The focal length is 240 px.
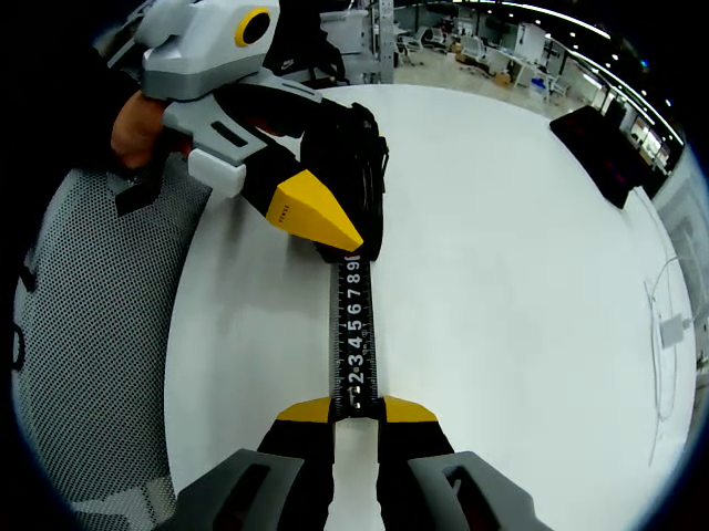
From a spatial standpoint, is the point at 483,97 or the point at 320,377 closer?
the point at 320,377

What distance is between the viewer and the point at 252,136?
0.091 metres

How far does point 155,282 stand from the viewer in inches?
6.45

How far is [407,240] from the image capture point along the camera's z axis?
0.170 meters

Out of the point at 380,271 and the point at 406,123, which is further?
the point at 406,123

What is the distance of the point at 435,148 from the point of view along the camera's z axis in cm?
21.7

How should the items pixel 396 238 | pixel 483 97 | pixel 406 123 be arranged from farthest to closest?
pixel 483 97 > pixel 406 123 > pixel 396 238

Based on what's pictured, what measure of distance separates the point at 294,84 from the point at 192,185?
6.65 inches

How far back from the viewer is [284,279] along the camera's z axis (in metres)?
0.164

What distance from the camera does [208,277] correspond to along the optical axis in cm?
16.9

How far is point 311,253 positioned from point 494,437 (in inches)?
7.28

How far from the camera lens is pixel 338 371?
11.3 cm

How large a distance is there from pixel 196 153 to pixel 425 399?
0.590 feet

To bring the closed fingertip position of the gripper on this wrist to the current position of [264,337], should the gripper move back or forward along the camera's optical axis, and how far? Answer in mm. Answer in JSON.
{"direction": "forward", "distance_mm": 20}

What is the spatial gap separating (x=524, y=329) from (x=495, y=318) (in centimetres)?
2.7

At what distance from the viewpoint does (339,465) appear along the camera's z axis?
10.9 centimetres

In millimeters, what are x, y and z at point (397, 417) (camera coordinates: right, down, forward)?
(17, 56, 83)

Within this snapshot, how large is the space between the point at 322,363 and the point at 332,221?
0.277 feet

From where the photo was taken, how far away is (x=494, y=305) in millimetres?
145

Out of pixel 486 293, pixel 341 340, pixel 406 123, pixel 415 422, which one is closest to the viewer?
pixel 415 422

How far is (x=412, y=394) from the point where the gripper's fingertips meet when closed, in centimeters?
3.0

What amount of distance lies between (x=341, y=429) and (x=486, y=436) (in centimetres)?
9.4

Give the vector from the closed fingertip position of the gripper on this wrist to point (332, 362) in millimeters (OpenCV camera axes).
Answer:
(-18, -15, 5)

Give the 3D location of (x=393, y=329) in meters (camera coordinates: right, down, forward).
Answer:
(0.023, 0.030, 0.144)

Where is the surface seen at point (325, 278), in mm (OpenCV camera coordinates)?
(-22, -2, 162)

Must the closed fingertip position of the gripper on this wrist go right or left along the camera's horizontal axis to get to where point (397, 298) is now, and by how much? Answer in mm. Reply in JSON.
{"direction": "right", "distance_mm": 22}

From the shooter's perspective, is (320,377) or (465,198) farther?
(465,198)
